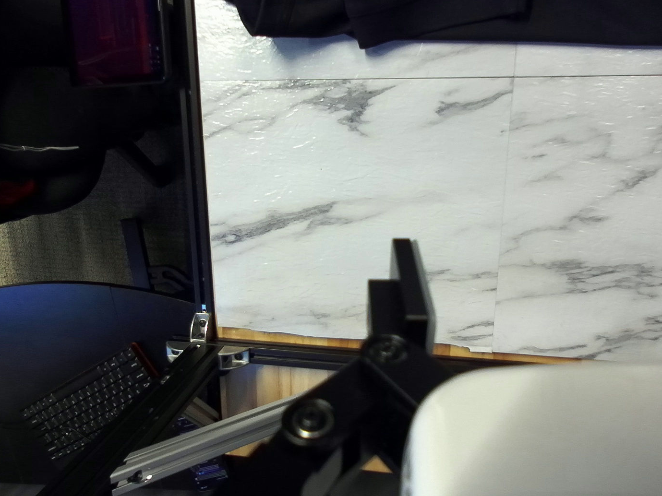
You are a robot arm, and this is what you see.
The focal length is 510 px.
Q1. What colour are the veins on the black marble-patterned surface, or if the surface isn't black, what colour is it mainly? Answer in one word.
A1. White

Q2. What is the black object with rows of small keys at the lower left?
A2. It is a keyboard.

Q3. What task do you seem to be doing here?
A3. It isn't clear, but there is dark fabric at the far edge of the work surface, so it may involve handling cloth.

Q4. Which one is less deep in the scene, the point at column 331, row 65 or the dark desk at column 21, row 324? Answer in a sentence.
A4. Comparing how far the point at column 331, row 65 and the dark desk at column 21, row 324 are from the camera, the nearer is the point at column 331, row 65.

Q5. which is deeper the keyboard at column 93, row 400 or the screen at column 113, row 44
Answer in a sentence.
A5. When the keyboard at column 93, row 400 and the screen at column 113, row 44 are compared by camera distance, the farther is the keyboard.

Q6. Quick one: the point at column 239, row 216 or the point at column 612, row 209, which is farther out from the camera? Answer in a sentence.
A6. Of the point at column 612, row 209 and the point at column 239, row 216, the one farther from the camera is the point at column 239, row 216.

